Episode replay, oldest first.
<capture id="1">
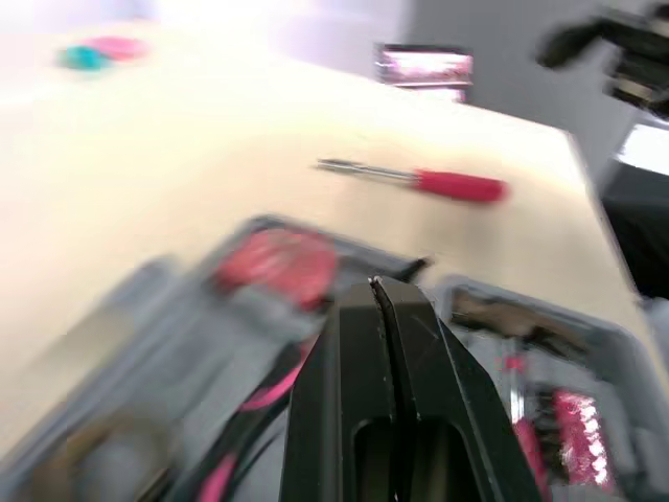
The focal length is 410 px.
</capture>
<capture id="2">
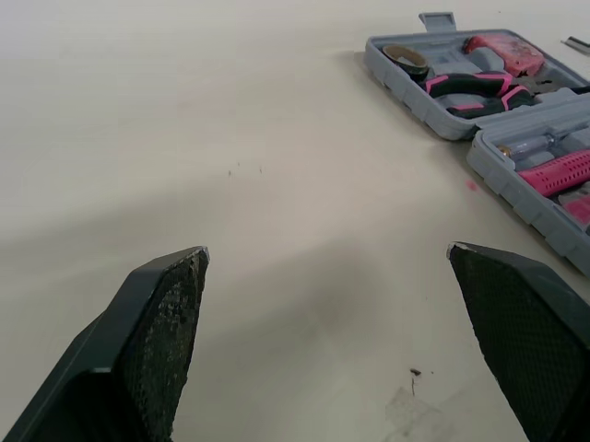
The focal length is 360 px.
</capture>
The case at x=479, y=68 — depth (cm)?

31.2cm

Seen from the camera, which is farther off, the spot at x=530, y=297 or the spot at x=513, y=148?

the spot at x=513, y=148

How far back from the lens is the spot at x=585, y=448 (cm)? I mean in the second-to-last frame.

17.3cm

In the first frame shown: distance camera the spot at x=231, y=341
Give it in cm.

19.2cm

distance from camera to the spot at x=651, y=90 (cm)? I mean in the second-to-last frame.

26.2cm

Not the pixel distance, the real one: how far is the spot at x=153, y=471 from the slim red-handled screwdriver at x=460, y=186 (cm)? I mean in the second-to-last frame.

31.8cm

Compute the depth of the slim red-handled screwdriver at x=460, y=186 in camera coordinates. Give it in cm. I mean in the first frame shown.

36.8cm

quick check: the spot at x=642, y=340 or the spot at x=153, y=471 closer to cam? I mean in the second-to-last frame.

the spot at x=153, y=471

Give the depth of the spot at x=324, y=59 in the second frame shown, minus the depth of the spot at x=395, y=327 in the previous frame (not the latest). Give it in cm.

19.6cm

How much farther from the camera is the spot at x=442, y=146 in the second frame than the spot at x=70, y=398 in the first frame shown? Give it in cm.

7.9cm

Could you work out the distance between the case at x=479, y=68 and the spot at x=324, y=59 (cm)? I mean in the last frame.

14.6cm

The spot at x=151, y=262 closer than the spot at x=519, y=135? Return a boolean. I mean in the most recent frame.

true

